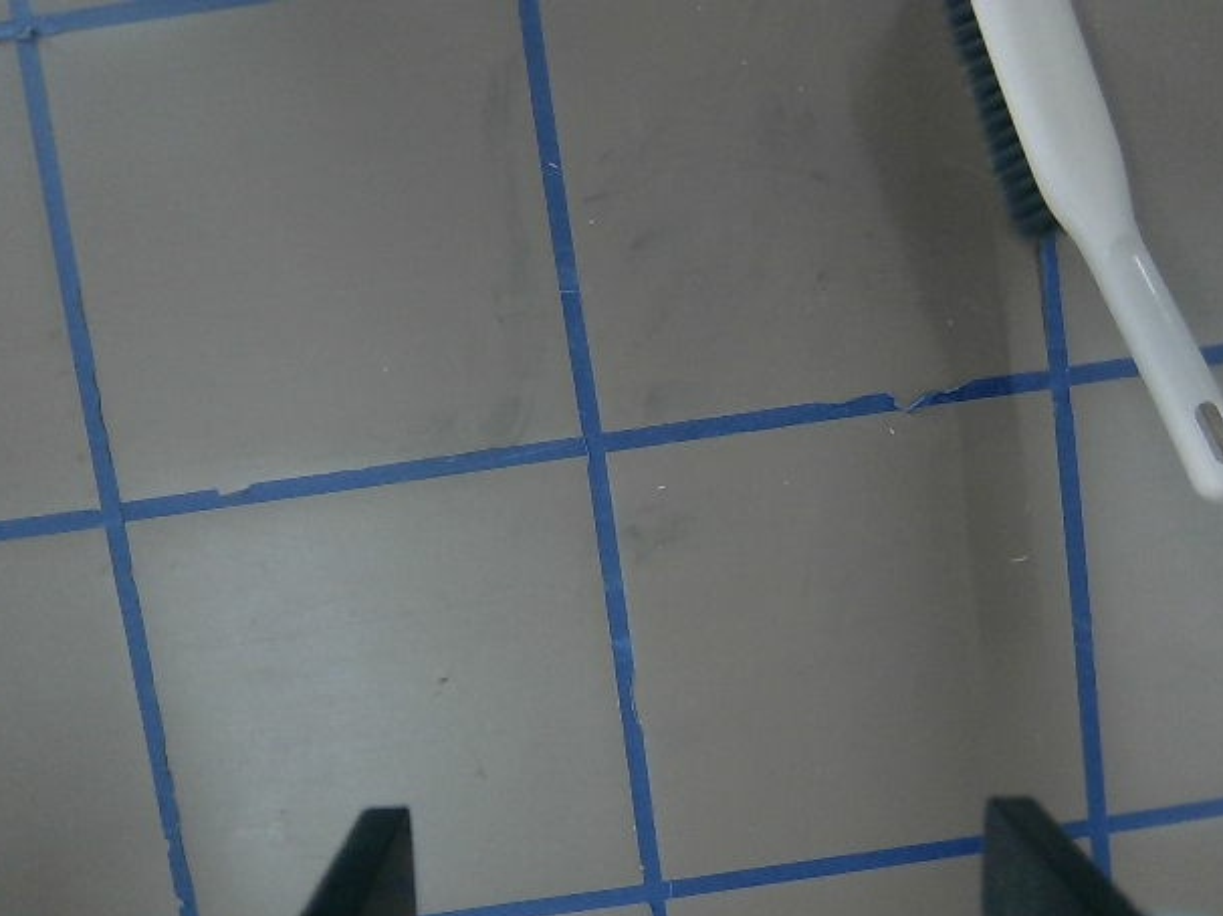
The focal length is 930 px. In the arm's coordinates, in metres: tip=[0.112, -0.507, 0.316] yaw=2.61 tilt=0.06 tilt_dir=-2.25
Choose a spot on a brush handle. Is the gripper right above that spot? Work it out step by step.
Brush handle: at (1191, 404)
Going straight down, the gripper lands at: (645, 574)
Gap right in the picture ≈ 0.231 m
Gap up in the picture ≈ 0.080 m
Picture right, in the arm's axes = (cos(yaw), sin(yaw)) = (cos(2.61), sin(2.61)) = (-0.862, 0.507)
Picture up, in the arm's axes = (-sin(yaw), cos(yaw)) = (-0.507, -0.862)
Move = gap right × picture right + gap up × picture up = 0.231 × (-0.862, 0.507) + 0.080 × (-0.507, -0.862) = (-0.240, 0.048) m
New position = tip + move = (0.112, -0.507) + (-0.240, 0.048) = (-0.128, -0.459) m
Distance to move = √((-0.240)² + 0.048²) = 0.245 m
Lined up (within 0.02 m)? 0.245 ≥ 0.02, so no
